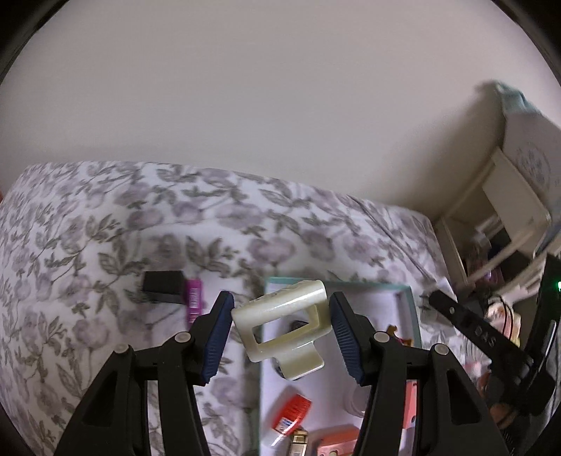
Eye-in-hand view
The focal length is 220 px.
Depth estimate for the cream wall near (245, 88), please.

Depth: 11.3 in.

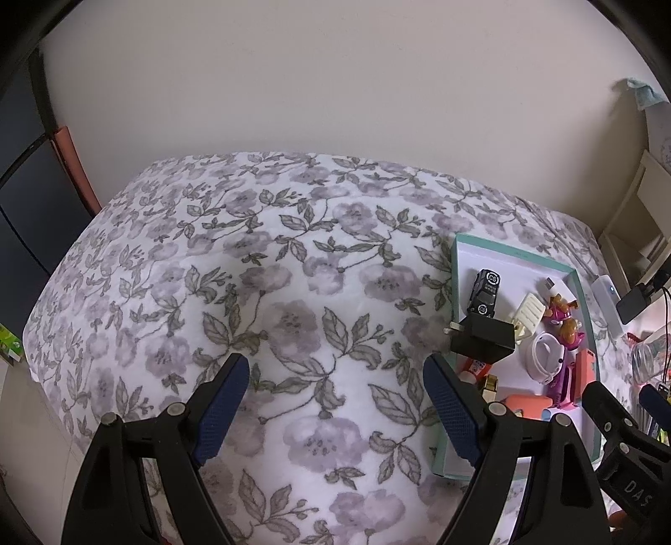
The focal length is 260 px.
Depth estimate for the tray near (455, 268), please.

Depth: 11.3 in.

